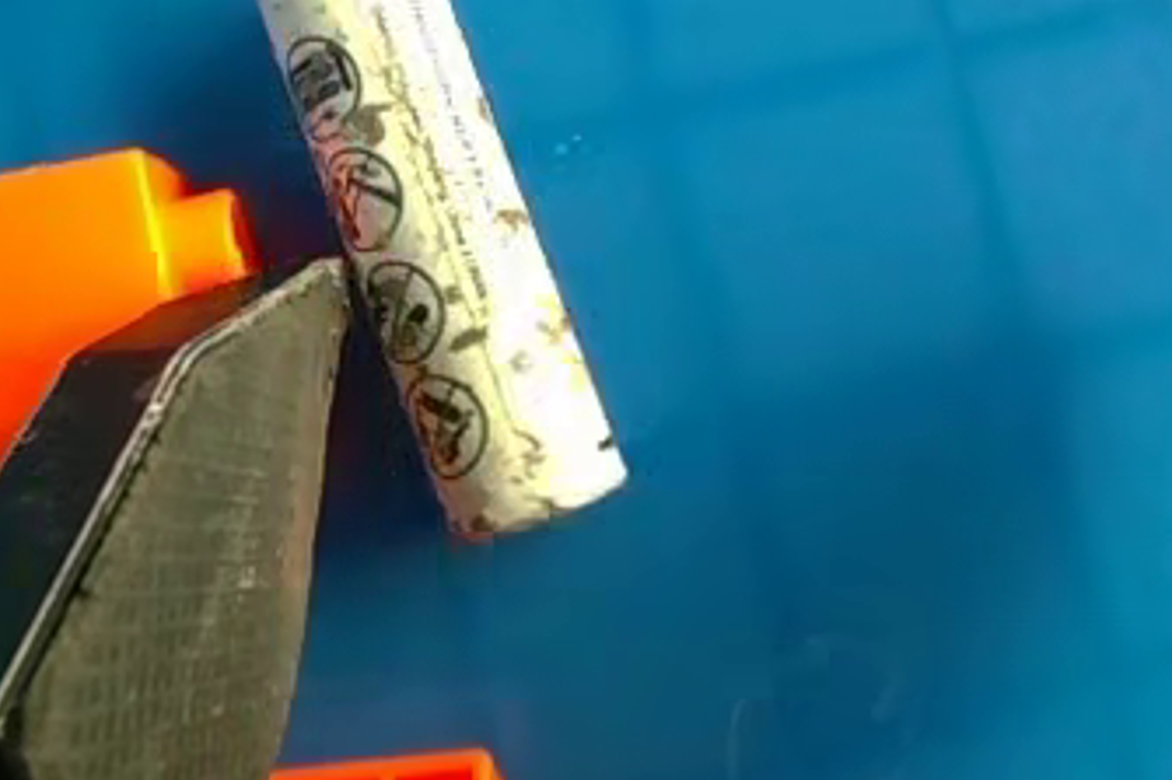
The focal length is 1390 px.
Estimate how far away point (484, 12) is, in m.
0.114
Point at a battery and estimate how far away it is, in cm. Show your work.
Position in the image: (425, 197)
Edge pixels: (347, 249), (514, 187)
Size in the image = √((514 − 347)² + (249 − 187)²) = 178 px
Actual size ≈ 1.3 cm
Depth = focal length × actual size / size in the image = 1390 × 1.3 / 178 = 10.2 cm
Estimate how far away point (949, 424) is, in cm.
11.1
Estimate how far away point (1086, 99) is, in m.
0.115
